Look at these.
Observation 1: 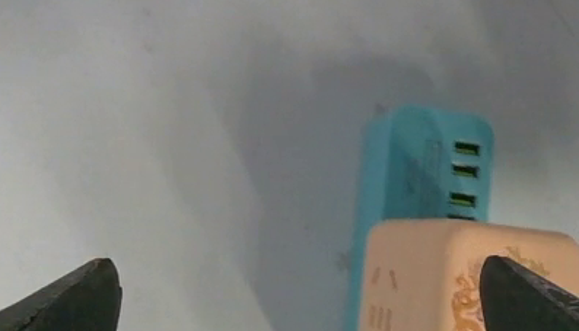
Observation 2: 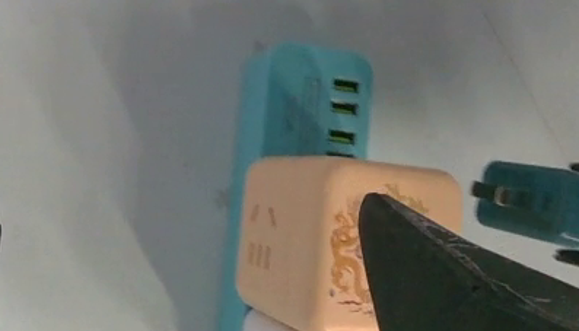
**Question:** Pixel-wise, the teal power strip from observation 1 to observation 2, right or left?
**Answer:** left

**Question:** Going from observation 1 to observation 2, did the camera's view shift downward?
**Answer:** yes

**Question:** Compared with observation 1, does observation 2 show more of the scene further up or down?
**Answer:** down

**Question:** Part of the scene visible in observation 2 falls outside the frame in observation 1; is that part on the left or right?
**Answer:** right

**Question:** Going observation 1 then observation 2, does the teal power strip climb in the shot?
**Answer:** yes

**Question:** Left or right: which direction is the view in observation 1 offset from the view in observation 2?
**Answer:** left

